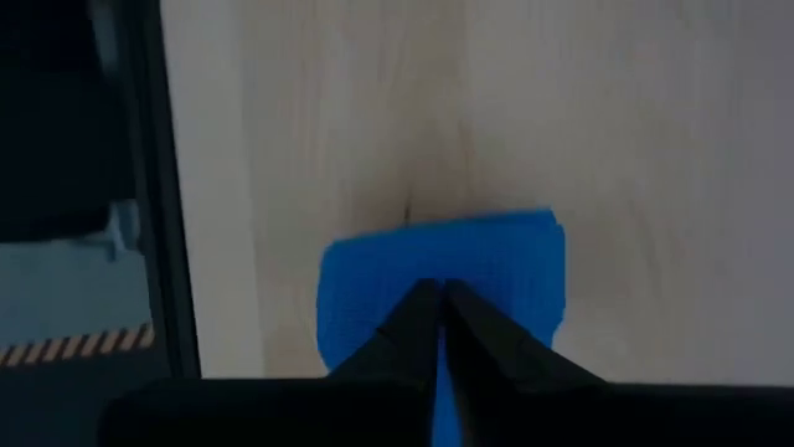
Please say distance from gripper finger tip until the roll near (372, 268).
approx. 2.0 centimeters
